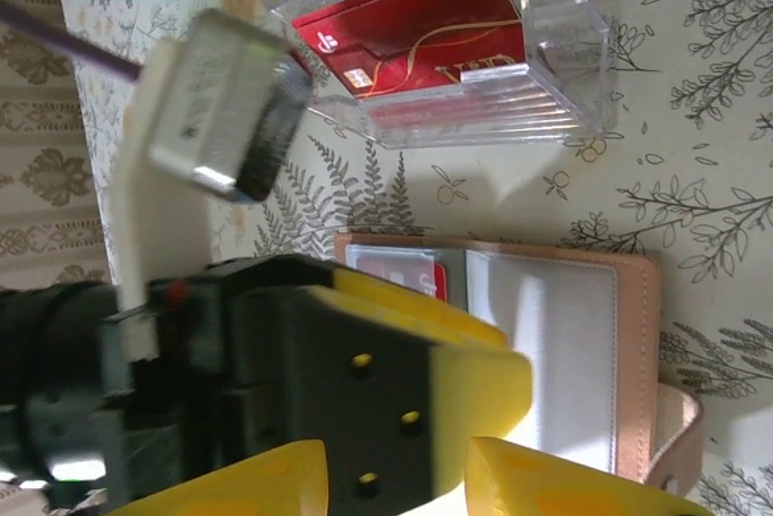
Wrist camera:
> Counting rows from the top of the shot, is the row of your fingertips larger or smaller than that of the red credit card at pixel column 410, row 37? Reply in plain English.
The row number is larger for the fingertips.
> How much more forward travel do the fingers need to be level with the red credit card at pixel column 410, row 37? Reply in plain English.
For the fingertips to be even with the red credit card at pixel column 410, row 37, the arm must advance 10.8 cm.
